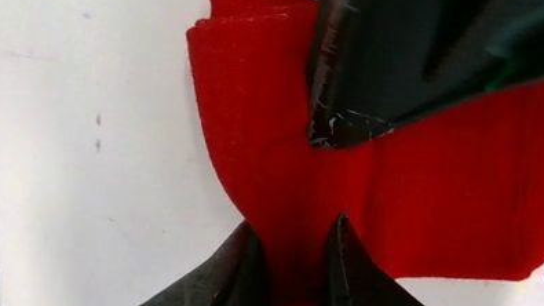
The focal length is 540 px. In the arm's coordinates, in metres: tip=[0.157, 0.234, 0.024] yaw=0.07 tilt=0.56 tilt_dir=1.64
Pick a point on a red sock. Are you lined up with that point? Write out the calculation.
Red sock: at (475, 190)
Spot straight below the gripper: (297, 227)
Gap right in the picture ≈ 0.051 m
Gap up in the picture ≈ 0.006 m
Picture right, in the arm's axes = (cos(yaw), sin(yaw)) = (cos(0.07), sin(0.07)) = (0.998, 0.070)
Picture up, in the arm's axes = (-sin(yaw), cos(yaw)) = (-0.070, 0.998)
Move = gap right * picture right + gap up * picture up = 0.051 * (0.998, 0.070) + 0.006 * (-0.070, 0.998) = (0.050, 0.010) m
New position = tip + move = (0.157, 0.234) + (0.050, 0.010) = (0.207, 0.244) m
Length of the move = sqrt(0.050^2 + 0.010^2) = 0.051 m
Lined up (within 0.02 m)? 0.051 >= 0.02, so no
